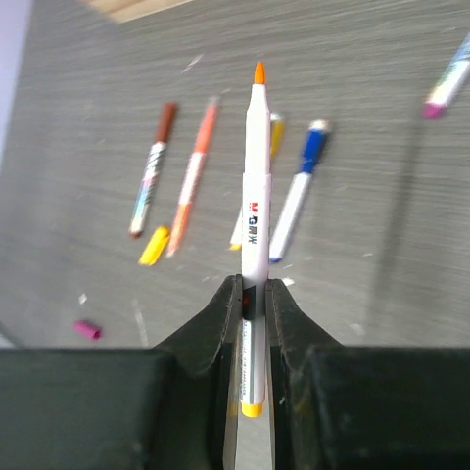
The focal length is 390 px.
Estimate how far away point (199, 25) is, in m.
0.381
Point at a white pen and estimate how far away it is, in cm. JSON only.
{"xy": [258, 178], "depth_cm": 13.4}
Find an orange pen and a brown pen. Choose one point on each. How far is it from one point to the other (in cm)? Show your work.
Orange pen: pixel (197, 162), depth ≈ 35.4 cm
Brown pen: pixel (158, 151), depth ≈ 38.7 cm
Difference in the image plane ≈ 4.8 cm
Depth difference = 38.7 - 35.4 = 3.3 cm
Total distance = √(difference in the image plane² + depth difference²) = √(4.8² + 3.3²) = 5.8 cm
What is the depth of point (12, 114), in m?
0.628
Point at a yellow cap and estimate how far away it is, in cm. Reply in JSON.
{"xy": [251, 410], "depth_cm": 14.8}
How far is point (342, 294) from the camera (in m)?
0.267
